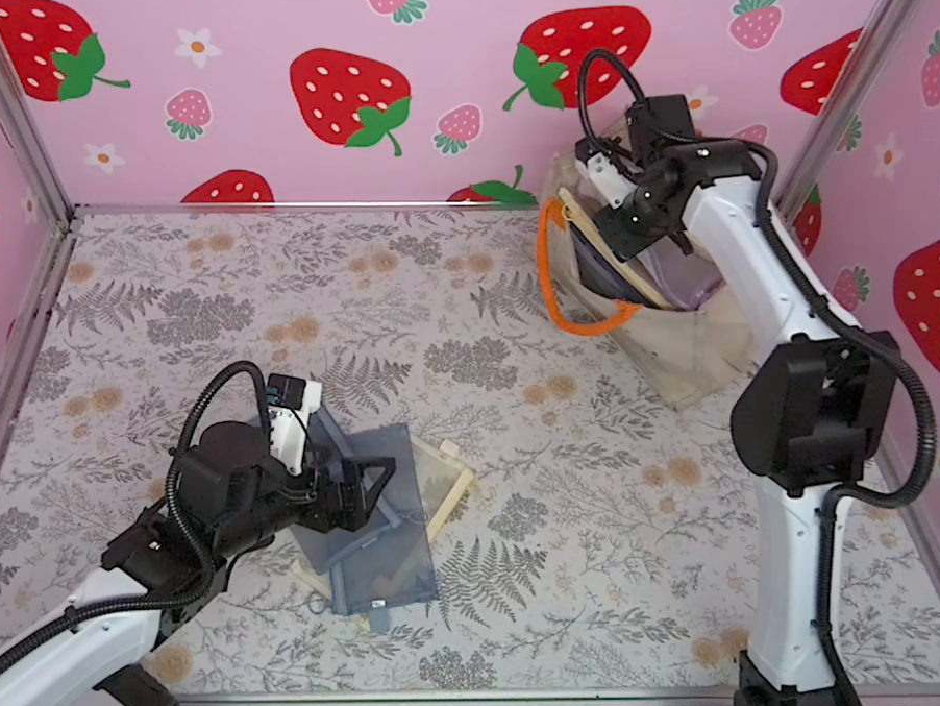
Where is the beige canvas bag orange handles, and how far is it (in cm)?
(708, 348), 91.3 cm
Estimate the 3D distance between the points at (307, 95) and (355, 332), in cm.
35.3
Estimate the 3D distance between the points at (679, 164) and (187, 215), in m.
0.80
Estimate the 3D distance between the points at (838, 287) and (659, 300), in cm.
41.6
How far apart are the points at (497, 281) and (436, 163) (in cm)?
21.4
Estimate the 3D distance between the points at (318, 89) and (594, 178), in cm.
43.4
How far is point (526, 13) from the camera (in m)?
1.02
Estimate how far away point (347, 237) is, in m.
1.21
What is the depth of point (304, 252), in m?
1.18
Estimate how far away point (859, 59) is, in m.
1.05
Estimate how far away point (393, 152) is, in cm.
119.8
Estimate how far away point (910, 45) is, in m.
0.99
